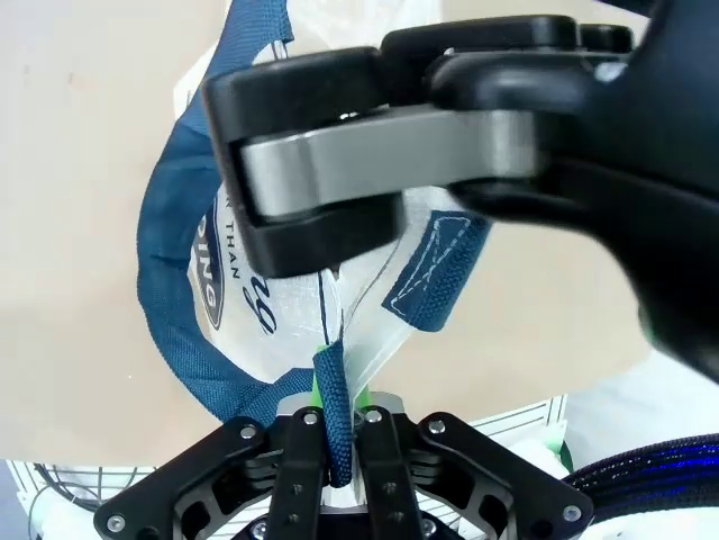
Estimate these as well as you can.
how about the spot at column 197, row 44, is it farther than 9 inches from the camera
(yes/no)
Yes.
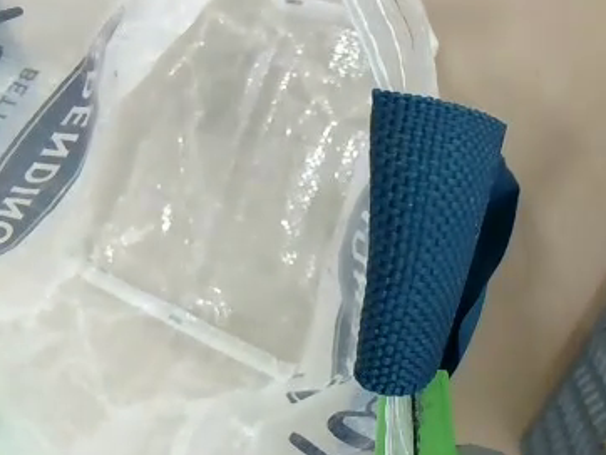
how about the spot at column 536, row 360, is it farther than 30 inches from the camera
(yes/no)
No.
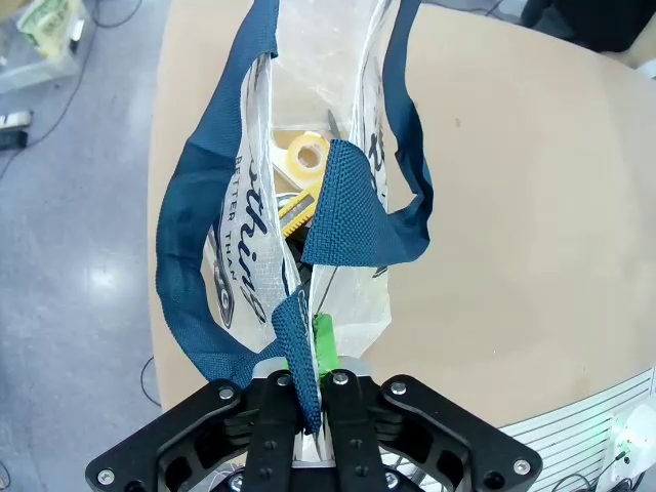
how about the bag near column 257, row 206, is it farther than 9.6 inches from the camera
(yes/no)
No.
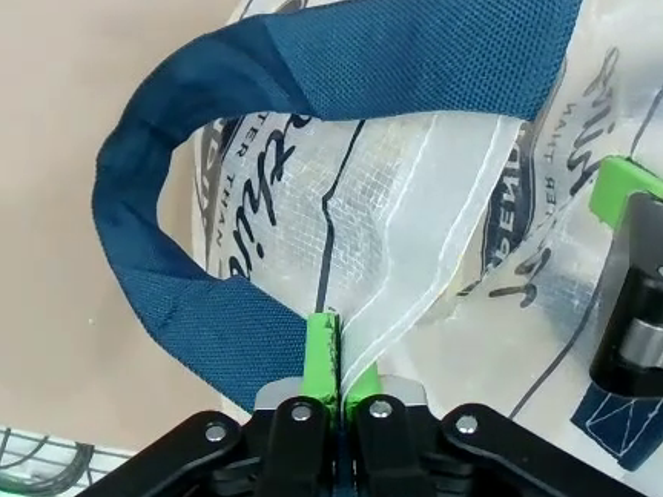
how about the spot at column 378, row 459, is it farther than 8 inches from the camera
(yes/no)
No.
